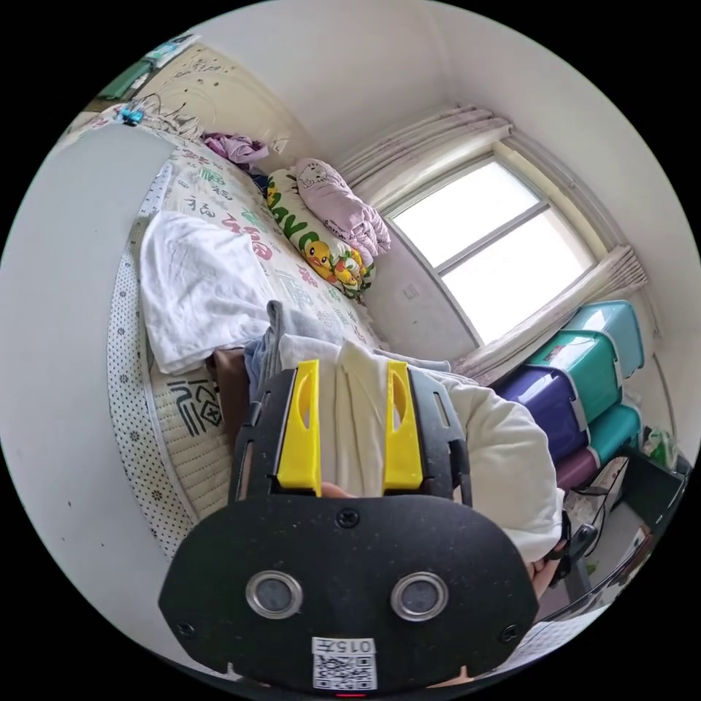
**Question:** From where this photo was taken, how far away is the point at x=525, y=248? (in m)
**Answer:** 1.292 m or so.

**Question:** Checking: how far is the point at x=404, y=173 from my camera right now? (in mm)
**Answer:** The depth is 1366 mm.

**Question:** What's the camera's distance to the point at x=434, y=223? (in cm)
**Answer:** Its depth is about 164.7 cm.

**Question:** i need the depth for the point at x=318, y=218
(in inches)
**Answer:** The point at x=318, y=218 sits about 41.0 in away.

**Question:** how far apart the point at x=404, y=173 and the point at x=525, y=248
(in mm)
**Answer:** 1267 mm or so.

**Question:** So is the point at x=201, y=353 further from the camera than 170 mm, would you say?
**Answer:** Yep

